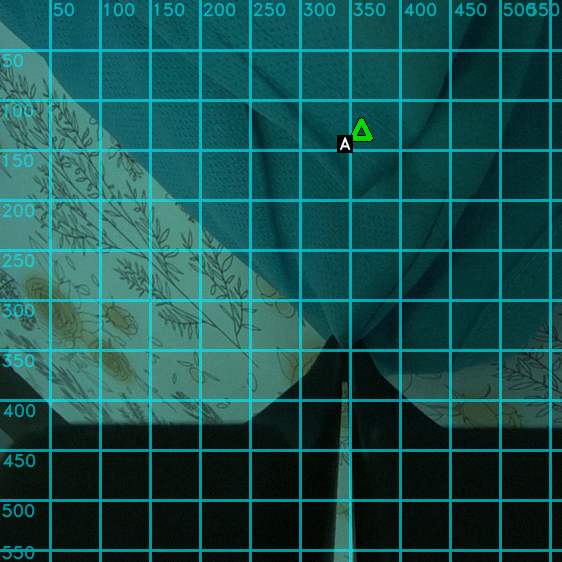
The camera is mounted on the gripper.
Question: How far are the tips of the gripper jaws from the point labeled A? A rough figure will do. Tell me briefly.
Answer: Estimated at 0.08 m.

